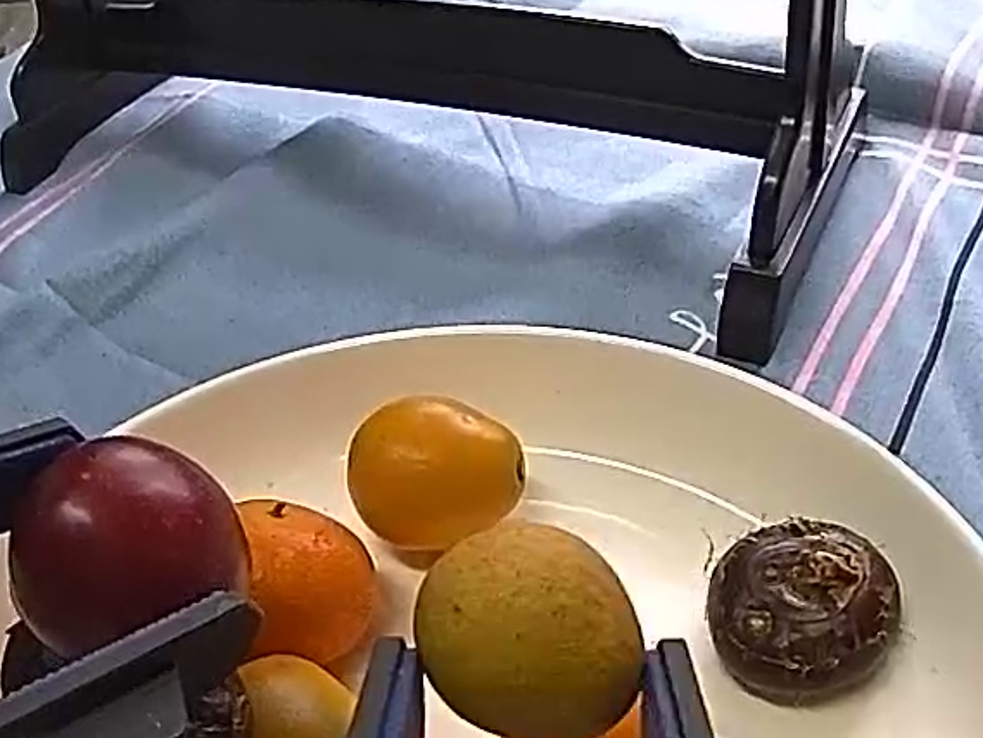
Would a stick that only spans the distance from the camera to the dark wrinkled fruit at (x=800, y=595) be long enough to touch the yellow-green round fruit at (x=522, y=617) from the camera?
Yes
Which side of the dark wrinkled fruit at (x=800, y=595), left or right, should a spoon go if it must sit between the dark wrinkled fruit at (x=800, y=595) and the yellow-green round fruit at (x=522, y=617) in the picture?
Left
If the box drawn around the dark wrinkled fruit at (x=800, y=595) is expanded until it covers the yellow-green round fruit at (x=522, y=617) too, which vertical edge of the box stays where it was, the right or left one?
Right
